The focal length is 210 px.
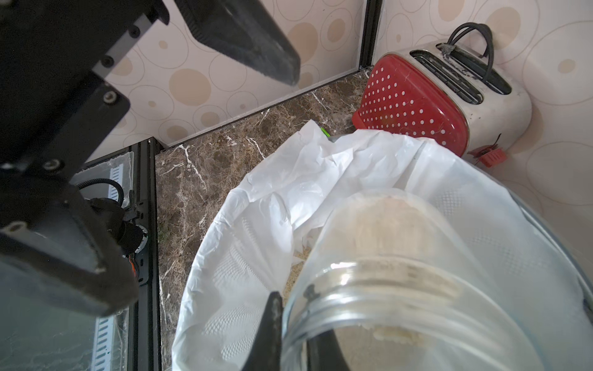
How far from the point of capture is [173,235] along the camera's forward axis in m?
0.489

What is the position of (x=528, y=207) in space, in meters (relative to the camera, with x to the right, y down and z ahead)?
(0.166, 0.015, 0.147)

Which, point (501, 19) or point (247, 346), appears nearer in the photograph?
point (247, 346)

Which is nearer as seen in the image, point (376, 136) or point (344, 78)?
point (376, 136)

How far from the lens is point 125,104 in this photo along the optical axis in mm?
112

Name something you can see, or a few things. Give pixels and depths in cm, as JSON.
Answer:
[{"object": "toaster", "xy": [448, 96], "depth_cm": 32.1}]

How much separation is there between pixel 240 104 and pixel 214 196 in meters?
0.312

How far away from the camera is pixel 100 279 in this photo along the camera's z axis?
0.212 feet

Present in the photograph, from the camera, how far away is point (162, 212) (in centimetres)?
52.1

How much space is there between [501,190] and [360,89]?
1.806 feet

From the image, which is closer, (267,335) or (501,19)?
(267,335)

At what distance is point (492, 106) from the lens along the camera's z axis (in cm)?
31.5

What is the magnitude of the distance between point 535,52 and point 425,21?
22.9 cm

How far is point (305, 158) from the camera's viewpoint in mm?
180

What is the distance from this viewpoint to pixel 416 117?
35.9 cm

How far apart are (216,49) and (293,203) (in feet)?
0.456

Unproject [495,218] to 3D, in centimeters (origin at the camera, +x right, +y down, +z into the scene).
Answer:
(15.4, 2.5, 15.9)

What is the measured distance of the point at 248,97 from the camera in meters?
0.668
